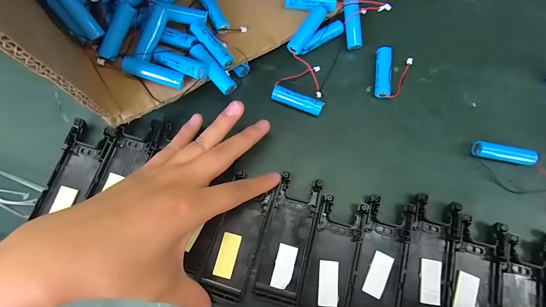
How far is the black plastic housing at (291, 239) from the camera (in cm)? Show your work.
Edges: (289, 172), (263, 297)
Real size ~ 10.8 cm
Size in pixels = sqrt((289 - 263)**2 + (297 - 172)**2) = 128 px
Focal length ~ 260 px
Depth = focal length * real size / size in pixels = 260 * 10.8 / 128 = 21.9 cm
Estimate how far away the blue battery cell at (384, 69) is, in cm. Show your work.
Edges: (383, 46), (382, 98)
Real size ~ 5.1 cm
Size in pixels = sqrt((383 - 382)**2 + (98 - 46)**2) = 52 px
Depth = focal length * real size / size in pixels = 260 * 5.1 / 52 = 25.5 cm
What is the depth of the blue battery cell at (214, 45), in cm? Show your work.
Edges: (192, 22), (231, 65)
Real size ~ 5.2 cm
Size in pixels = sqrt((231 - 192)**2 + (65 - 22)**2) = 58 px
Depth = focal length * real size / size in pixels = 260 * 5.2 / 58 = 23.3 cm
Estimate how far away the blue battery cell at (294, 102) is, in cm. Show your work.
Edges: (272, 91), (321, 109)
Real size ~ 5.0 cm
Size in pixels = sqrt((321 - 272)**2 + (109 - 91)**2) = 52 px
Depth = focal length * real size / size in pixels = 260 * 5.0 / 52 = 25.0 cm
